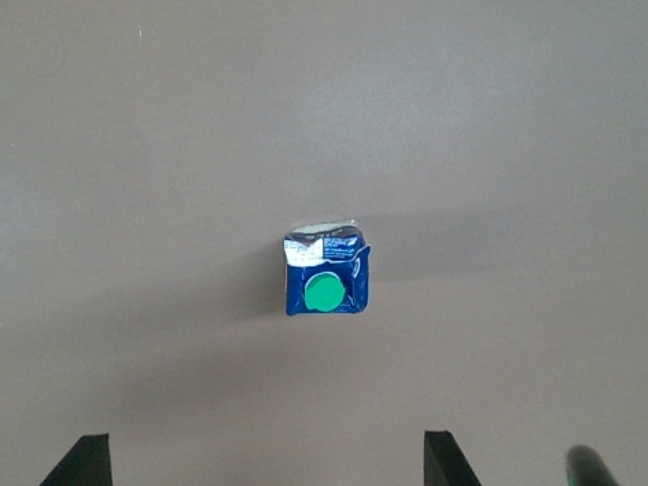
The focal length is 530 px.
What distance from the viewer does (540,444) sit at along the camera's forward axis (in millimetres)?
674

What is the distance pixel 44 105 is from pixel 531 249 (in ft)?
1.992

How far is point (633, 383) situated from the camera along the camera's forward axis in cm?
66.7

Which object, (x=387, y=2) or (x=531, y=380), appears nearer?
(x=387, y=2)

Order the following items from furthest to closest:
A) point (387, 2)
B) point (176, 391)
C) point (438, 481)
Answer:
point (176, 391) → point (387, 2) → point (438, 481)

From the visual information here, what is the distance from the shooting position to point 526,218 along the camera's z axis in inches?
25.28

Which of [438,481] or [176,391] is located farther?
[176,391]

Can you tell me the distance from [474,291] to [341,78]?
30.0cm

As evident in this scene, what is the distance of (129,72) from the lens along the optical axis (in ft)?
2.017

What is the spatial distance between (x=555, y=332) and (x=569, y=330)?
0.056ft

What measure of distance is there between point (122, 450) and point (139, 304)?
0.196 meters

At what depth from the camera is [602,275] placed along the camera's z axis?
0.651 m

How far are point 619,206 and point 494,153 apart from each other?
16.3 cm

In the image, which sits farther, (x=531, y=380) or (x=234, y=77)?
(x=531, y=380)

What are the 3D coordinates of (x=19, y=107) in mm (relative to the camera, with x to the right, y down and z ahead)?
(-363, -162, 617)

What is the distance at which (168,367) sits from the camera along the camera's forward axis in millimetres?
655

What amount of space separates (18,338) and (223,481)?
31.6cm

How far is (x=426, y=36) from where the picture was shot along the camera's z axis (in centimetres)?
61.6

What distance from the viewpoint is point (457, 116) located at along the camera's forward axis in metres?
0.627

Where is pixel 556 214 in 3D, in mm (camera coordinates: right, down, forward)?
(277, -33, 642)

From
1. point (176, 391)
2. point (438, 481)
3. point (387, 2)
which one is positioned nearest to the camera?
point (438, 481)

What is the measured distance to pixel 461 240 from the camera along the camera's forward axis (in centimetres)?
64.4

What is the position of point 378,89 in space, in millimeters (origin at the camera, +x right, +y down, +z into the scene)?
(63, -178, 622)
